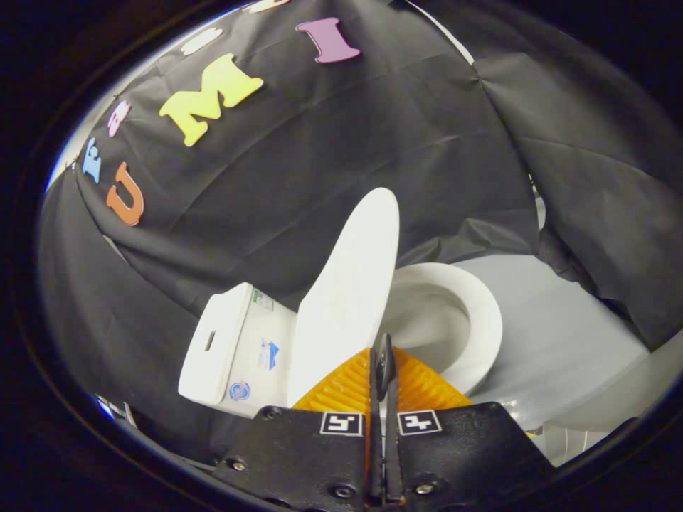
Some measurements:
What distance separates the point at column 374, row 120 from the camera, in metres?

0.677 metres.

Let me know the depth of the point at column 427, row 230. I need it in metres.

0.987 metres.

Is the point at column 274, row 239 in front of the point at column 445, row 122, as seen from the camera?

No.

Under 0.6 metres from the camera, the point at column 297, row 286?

No.

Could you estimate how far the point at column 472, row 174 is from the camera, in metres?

0.721 metres.

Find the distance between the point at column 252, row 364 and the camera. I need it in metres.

0.419 metres.

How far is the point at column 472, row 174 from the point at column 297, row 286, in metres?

1.095 metres.

